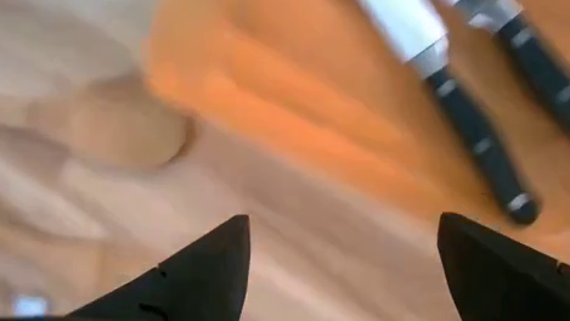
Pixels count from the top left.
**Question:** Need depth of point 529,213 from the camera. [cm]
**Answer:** 20 centimeters

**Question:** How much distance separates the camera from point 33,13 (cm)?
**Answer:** 30 centimeters

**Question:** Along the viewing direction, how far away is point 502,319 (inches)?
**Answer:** 3 inches

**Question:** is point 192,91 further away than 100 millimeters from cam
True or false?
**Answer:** True

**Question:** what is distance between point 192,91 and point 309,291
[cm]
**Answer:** 16 centimeters

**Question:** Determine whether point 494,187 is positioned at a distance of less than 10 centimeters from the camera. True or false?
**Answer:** False

